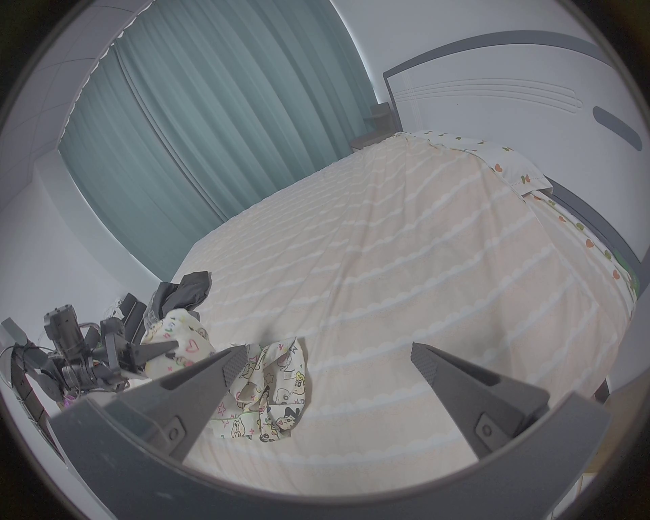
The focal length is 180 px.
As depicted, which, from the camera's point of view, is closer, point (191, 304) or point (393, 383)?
point (393, 383)

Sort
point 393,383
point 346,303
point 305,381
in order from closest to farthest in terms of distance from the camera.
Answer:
point 393,383 → point 305,381 → point 346,303

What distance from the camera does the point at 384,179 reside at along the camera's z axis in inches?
21.36

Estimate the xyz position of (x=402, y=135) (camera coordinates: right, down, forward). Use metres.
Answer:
(0.349, -0.563, 0.649)

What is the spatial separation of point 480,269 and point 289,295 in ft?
1.373

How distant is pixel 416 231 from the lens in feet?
1.221

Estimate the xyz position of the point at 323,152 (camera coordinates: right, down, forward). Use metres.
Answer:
(-0.008, -0.929, 1.373)

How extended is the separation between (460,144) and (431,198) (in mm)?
290

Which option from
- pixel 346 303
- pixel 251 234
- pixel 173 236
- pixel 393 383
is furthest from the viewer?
pixel 173 236

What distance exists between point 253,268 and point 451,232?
0.608 metres

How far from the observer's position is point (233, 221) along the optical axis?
4.040ft

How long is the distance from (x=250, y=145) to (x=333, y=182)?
95.1 centimetres

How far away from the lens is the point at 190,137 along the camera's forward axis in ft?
3.501

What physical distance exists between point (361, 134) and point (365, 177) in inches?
42.51

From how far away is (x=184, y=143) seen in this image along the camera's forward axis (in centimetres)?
108.8

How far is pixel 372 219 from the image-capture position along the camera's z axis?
1.540ft

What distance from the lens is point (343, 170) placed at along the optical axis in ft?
2.976

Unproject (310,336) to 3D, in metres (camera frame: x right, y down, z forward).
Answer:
(-0.028, 0.150, 0.329)

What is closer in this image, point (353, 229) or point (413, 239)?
point (413, 239)

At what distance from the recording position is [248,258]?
0.683 metres

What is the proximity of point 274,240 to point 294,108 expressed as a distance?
46.62 inches

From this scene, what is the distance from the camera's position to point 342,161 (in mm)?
1055

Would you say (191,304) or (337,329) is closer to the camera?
(337,329)
